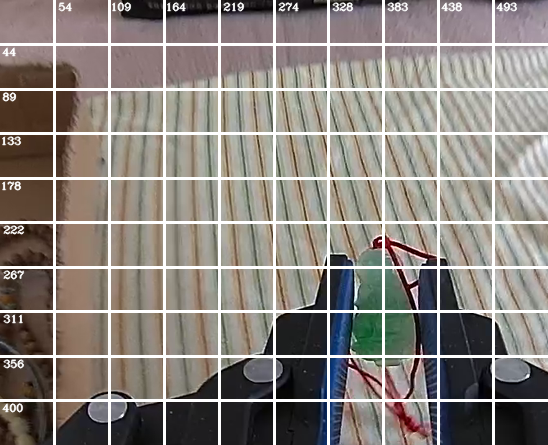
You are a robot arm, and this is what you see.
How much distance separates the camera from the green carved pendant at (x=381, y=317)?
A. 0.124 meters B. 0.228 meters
A
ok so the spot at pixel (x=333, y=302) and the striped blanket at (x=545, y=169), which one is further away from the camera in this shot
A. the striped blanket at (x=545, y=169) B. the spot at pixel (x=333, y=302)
A
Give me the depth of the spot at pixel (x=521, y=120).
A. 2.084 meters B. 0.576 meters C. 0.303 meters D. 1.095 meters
C
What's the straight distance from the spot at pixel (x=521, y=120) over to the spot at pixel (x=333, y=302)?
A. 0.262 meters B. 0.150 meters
A
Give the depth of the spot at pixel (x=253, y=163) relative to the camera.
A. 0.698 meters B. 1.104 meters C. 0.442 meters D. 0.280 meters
D
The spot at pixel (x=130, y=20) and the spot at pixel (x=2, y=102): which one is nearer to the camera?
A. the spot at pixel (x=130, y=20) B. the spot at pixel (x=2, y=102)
B
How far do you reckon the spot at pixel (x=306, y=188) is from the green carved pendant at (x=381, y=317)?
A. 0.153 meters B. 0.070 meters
A
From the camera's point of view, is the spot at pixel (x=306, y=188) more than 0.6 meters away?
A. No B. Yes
A
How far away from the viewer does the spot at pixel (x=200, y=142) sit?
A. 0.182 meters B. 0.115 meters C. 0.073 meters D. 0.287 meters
D
